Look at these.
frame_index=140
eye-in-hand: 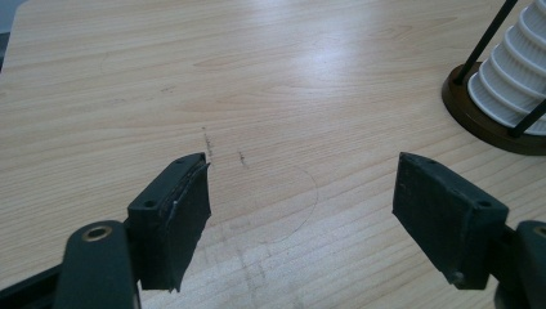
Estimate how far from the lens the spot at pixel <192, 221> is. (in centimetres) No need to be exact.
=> 8 centimetres
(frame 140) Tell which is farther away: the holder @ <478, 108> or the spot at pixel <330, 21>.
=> the spot at pixel <330, 21>
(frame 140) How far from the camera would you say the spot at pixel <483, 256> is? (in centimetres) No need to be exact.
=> 7 centimetres
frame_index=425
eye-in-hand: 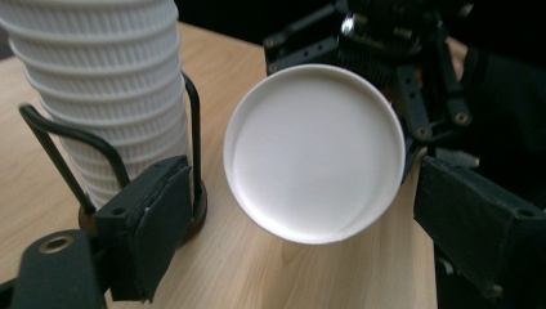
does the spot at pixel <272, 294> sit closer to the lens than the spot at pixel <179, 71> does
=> nope
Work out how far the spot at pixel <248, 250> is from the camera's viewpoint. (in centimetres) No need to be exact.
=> 24 centimetres
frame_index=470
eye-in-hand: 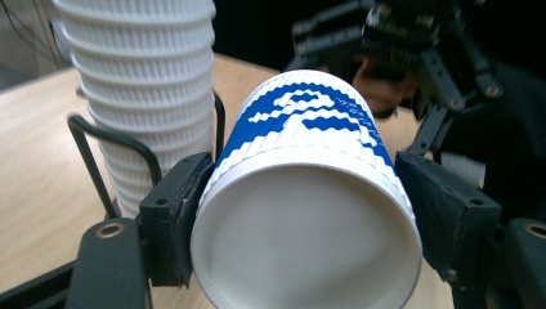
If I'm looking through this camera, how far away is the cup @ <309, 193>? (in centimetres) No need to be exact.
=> 7 centimetres
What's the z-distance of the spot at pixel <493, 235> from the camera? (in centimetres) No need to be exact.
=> 7 centimetres
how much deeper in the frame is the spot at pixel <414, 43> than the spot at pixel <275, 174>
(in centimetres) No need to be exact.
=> 11 centimetres
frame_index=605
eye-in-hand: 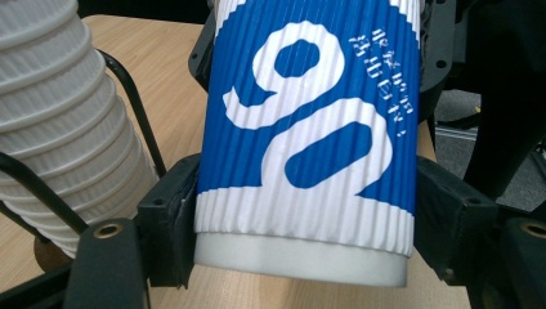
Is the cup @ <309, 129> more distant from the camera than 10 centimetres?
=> nope
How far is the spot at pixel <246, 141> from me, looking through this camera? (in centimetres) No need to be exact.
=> 6 centimetres
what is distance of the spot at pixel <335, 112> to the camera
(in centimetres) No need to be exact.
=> 6 centimetres
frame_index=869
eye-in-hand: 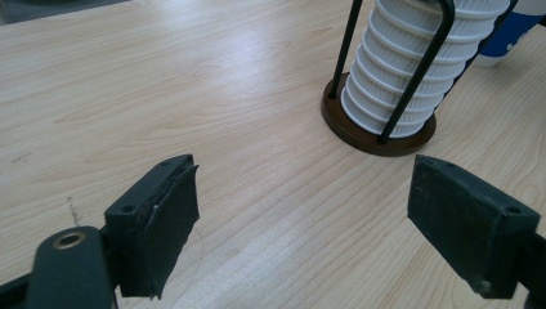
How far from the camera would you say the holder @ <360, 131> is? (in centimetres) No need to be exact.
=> 24 centimetres
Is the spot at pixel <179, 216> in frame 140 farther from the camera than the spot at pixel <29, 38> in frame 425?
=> nope
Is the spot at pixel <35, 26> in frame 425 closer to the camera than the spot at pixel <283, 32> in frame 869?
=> yep
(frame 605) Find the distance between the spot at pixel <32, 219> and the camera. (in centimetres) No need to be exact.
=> 16 centimetres
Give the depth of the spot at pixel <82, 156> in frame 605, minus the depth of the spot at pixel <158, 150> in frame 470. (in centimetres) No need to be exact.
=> -3 centimetres
